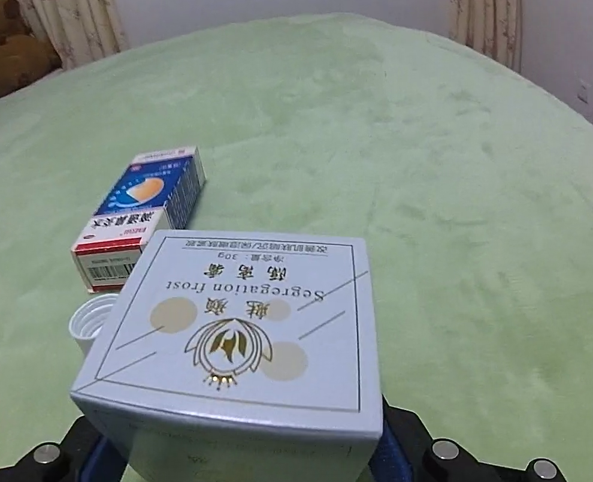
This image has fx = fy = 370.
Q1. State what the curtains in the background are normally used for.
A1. They are used to cover a window and block light.

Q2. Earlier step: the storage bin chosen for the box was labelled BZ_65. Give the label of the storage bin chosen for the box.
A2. BZ_65

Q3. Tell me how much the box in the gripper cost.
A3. Can't tell from the photo.

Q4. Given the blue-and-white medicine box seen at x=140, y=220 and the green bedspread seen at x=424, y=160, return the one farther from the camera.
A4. I think the green bedspread.

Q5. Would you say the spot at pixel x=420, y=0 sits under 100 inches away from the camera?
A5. yes

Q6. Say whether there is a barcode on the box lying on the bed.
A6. Yes, there is.

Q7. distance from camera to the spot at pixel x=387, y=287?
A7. Its depth is about 6 inches.

